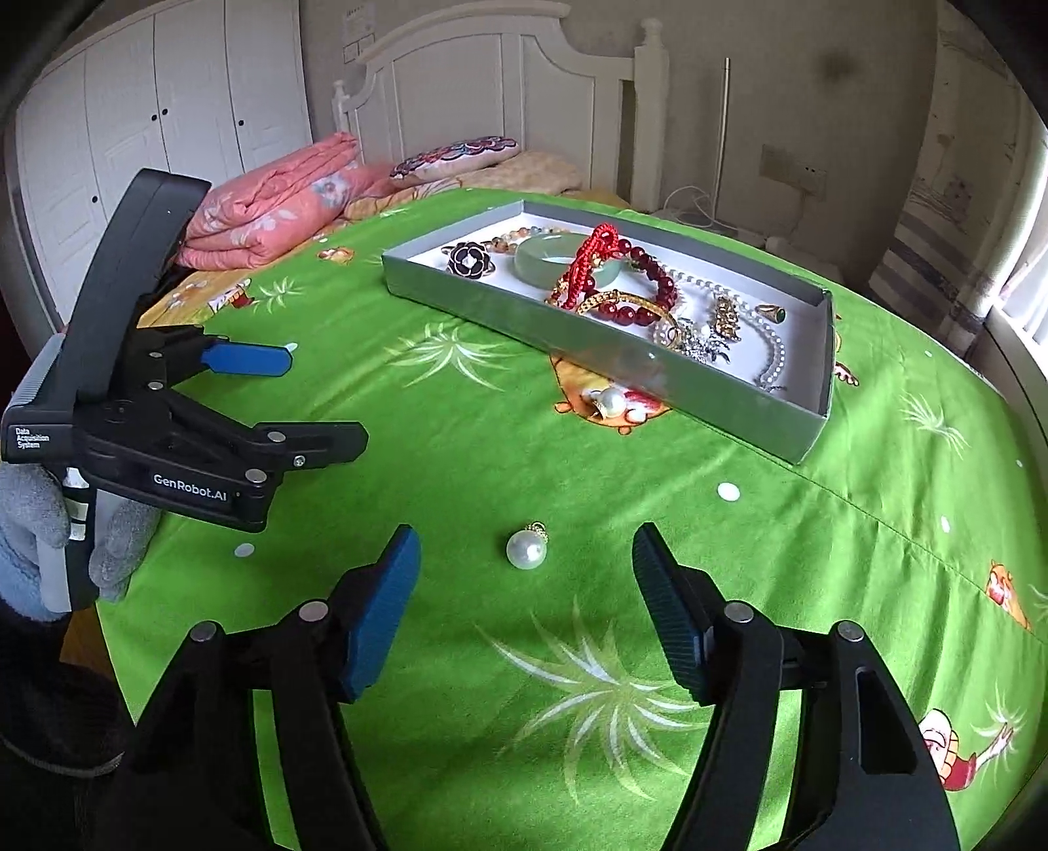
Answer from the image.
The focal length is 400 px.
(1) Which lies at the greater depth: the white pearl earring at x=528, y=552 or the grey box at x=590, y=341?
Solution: grey box
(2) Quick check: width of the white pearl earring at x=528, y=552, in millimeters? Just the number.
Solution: 16
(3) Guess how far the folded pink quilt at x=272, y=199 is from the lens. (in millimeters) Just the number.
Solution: 806
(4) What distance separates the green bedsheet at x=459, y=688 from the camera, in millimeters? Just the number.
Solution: 107
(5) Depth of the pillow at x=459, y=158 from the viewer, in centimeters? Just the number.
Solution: 85
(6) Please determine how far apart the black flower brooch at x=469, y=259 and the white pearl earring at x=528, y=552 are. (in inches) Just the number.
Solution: 8
